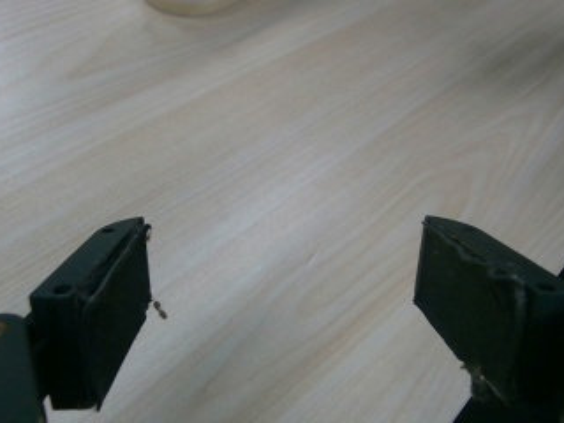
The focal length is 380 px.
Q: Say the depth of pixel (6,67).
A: Roughly 0.199m.
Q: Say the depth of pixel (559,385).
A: Roughly 0.064m.
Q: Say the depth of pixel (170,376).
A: Roughly 0.136m.
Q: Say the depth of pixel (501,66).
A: Roughly 0.278m.
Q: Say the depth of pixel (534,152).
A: Roughly 0.236m.
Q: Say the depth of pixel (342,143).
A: Roughly 0.212m.
